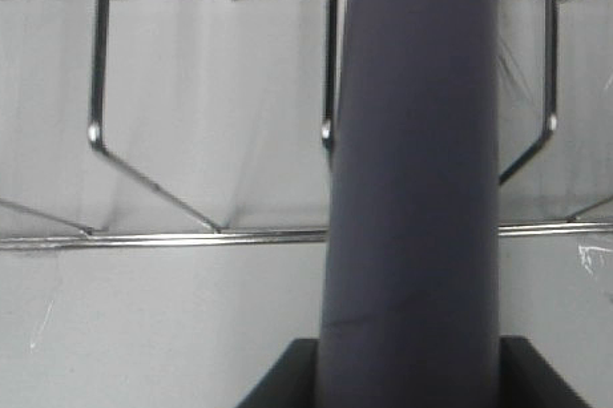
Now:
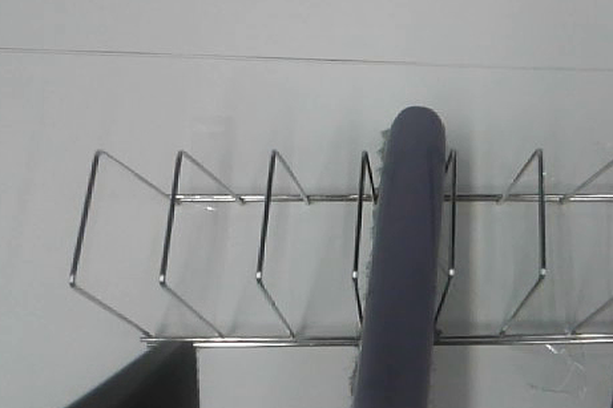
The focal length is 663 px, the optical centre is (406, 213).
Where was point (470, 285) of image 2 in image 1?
[514, 138]
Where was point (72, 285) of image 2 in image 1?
out of view
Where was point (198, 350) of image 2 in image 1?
[60, 252]
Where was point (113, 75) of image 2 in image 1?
out of view
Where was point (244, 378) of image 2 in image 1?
[138, 300]
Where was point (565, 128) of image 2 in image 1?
out of view
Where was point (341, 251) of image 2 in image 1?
[297, 86]
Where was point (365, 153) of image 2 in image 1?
out of view
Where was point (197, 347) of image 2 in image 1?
[52, 251]
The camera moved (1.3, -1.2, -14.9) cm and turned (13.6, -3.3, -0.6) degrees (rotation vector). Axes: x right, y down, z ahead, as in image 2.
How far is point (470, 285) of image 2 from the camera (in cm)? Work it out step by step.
Match in image 1: (514, 138)
Lens distortion: small
With the camera's turn undone = (514, 138) rotated by (-13.6, 3.3, 0.6) degrees = (554, 298)
Parallax in x = 554 − 470 = 84 px
Pixels from centre = 554 − 406 = 148 px
Depth = (focal length × move right − pixels from centre × move ahead) / parallax = (663 × 1.3 − 148 × (-14.9)) / 84 = (861.9 − (-2205.2)) / 84 = 3067.1 / 84 = 36.5 cm
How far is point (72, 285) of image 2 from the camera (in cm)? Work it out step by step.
Match in image 1: out of view, so can't triangulate
Depth by eye ≈ 35.5 cm
